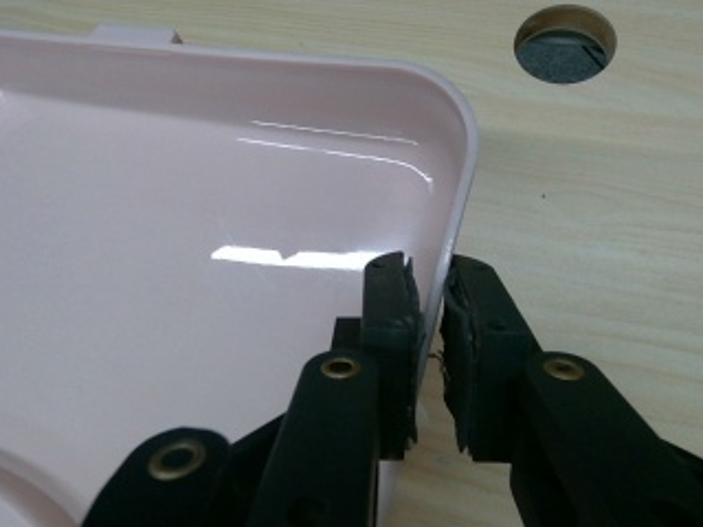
Check: the surface at [482, 102] nearer than 100 millimeters to camera? Yes or no? no
Check: the surface at [480, 86] nearer than 350 millimeters to camera? Yes or no? yes
Check: the surface at [203, 55] nearer than 80 millimeters to camera? Yes or no? no
Check: the surface at [104, 402] nearer than 200 millimeters to camera? Yes or no? yes
Check: the surface at [49, 51] nearer than 70 millimeters to camera? Yes or no? no
Check: the surface at [266, 244] nearer than 70 millimeters to camera? Yes or no? no
Straight-line distance, the surface at [480, 86] to the surface at [482, 102] (mm)? A rough figure will do. 9
